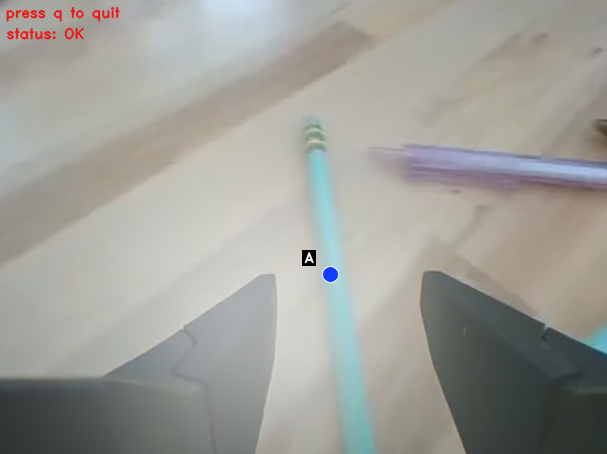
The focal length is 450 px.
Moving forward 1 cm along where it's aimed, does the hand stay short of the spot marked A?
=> Yes
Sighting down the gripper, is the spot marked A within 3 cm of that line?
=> Yes
